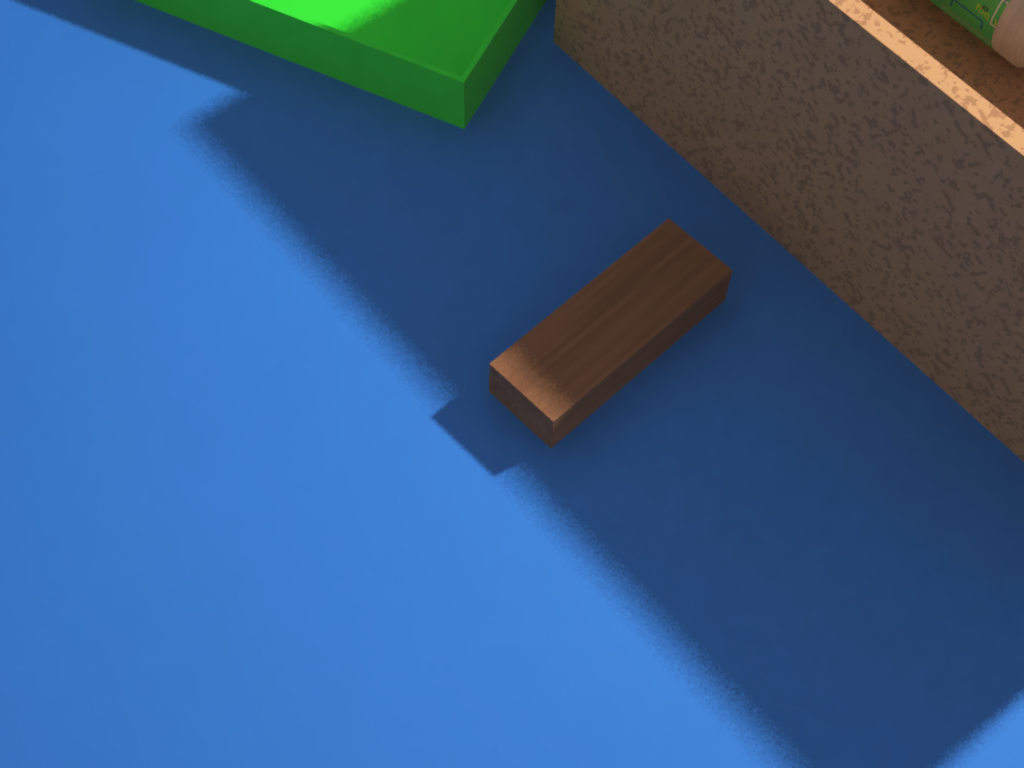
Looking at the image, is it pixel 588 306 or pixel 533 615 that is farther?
pixel 588 306

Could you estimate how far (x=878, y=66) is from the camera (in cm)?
47.2

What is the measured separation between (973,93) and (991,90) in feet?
0.542

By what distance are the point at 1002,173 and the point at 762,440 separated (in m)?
0.126

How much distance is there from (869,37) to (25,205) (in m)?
0.310

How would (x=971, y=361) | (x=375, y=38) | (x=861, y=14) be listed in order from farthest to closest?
(x=375, y=38)
(x=971, y=361)
(x=861, y=14)

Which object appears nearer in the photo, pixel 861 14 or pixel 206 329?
pixel 861 14

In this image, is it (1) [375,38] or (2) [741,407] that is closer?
(2) [741,407]

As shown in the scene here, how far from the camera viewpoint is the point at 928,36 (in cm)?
62.3

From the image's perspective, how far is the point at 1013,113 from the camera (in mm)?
604

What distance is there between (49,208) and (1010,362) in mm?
345

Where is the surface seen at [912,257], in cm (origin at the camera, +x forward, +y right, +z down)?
(51.4, 13.2, -4.2)

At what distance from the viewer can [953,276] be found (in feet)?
1.648

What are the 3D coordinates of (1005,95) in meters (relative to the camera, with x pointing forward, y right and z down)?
(0.608, 0.193, -0.113)

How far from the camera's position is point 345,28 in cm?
61.9

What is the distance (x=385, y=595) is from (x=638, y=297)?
13.5 centimetres

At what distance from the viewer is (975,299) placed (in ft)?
1.641

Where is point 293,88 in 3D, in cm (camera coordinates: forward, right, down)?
(60.7, -8.5, -11.5)

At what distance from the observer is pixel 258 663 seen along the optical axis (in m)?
0.489

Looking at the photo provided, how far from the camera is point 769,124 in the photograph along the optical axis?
0.535 metres

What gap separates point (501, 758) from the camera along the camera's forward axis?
47.6 cm

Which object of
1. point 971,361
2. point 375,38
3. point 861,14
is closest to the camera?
point 861,14

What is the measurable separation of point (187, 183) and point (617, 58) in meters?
0.169
